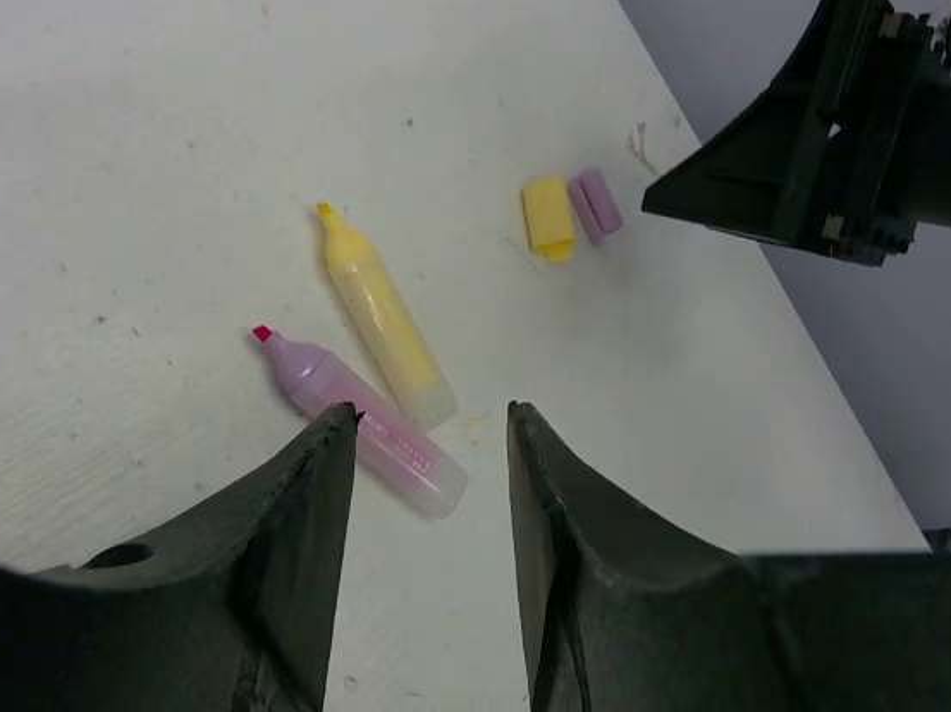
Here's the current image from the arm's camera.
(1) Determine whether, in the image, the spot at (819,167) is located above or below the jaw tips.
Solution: above
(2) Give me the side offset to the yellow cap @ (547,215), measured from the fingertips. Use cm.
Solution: 4.6 centimeters to the right
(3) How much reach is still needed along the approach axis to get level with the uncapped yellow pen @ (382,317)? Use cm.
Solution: 9.4 centimeters
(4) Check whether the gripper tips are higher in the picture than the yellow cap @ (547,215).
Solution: no
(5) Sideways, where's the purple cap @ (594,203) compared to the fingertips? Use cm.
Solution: 7.6 centimeters to the right
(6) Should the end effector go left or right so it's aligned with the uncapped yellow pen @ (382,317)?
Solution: left
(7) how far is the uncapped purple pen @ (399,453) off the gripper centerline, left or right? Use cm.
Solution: 2.1 centimeters to the left
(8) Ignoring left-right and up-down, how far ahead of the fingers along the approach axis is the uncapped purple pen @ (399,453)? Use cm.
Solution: 4.6 centimeters
